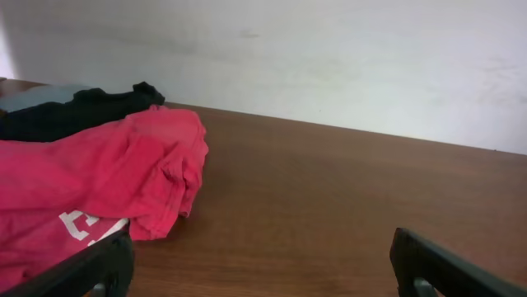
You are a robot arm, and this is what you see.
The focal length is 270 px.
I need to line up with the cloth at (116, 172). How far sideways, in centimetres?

Left: 16.3 cm

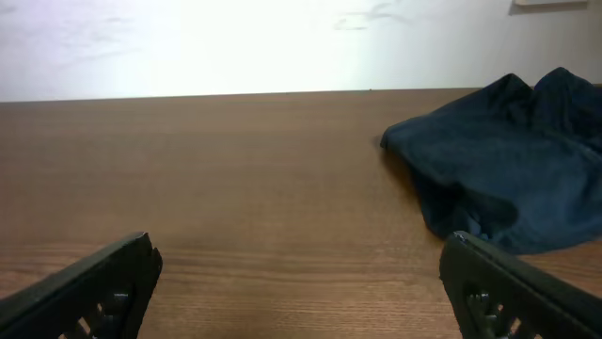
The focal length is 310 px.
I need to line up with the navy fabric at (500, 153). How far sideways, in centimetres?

Right: 20.0 cm

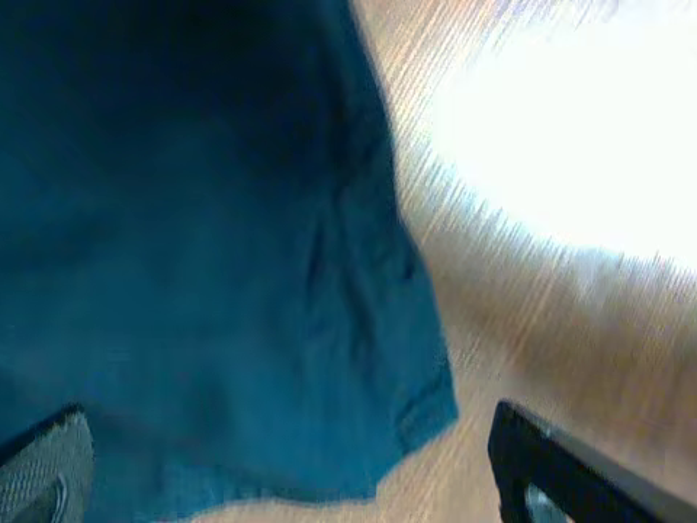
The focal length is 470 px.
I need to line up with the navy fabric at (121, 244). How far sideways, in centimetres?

Left: 7.0 cm

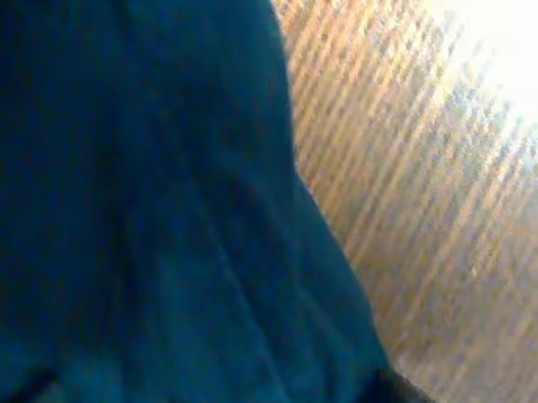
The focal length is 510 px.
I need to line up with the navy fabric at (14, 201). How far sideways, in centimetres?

Left: 4.6 cm

